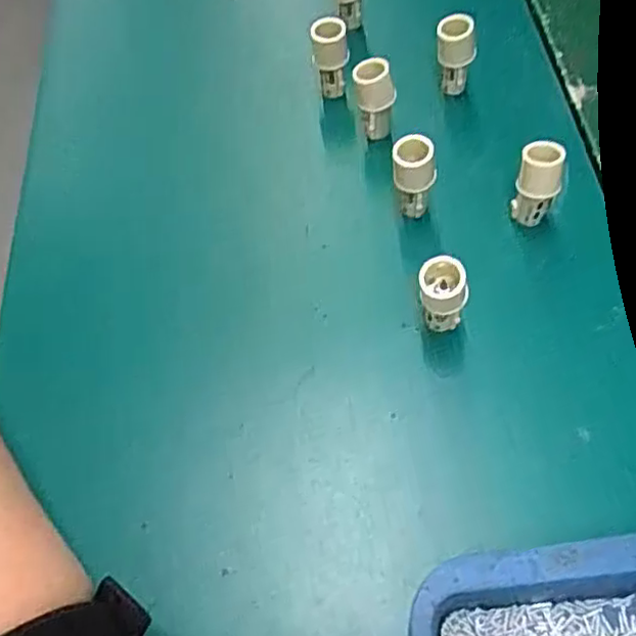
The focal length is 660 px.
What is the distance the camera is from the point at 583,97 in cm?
36.0

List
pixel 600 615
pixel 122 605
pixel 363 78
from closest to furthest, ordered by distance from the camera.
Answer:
pixel 122 605
pixel 600 615
pixel 363 78

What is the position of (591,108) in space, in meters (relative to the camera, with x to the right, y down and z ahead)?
(0.148, -0.113, 0.357)

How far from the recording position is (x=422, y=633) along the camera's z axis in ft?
0.722

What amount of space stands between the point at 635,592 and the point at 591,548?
3.2 centimetres

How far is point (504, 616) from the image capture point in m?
0.237

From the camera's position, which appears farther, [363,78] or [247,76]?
[247,76]

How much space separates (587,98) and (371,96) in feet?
0.397

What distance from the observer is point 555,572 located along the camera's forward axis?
227 mm

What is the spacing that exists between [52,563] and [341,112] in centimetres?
28.2

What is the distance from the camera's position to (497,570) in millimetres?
229

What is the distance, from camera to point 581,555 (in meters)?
0.228

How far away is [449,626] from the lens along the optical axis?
232 mm

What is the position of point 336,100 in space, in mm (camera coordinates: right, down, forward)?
(11, -124, 378)

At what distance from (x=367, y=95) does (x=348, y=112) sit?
48 millimetres

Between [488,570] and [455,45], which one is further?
[455,45]

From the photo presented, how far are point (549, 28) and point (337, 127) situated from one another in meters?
0.136

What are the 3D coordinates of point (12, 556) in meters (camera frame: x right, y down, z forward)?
(-0.093, 0.073, 0.202)

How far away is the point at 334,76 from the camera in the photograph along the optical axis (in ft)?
1.199

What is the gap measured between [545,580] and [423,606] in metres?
0.043

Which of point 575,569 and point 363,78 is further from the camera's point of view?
point 363,78

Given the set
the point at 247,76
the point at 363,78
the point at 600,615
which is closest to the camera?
the point at 600,615

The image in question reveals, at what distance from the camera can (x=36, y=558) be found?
20.6 centimetres
